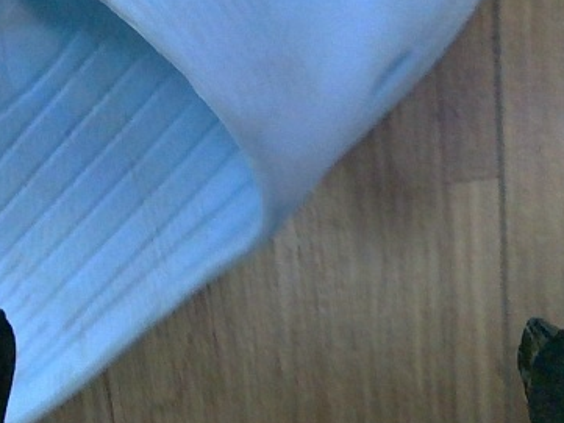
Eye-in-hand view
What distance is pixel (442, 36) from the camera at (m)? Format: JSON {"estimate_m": 0.148}
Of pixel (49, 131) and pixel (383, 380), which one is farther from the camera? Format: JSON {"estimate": "pixel (383, 380)"}
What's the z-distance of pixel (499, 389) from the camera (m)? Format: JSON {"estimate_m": 0.197}
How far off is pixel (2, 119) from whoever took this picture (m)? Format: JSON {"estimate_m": 0.154}
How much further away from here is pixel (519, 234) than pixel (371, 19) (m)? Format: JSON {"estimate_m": 0.063}
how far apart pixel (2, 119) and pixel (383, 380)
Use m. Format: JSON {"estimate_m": 0.132}
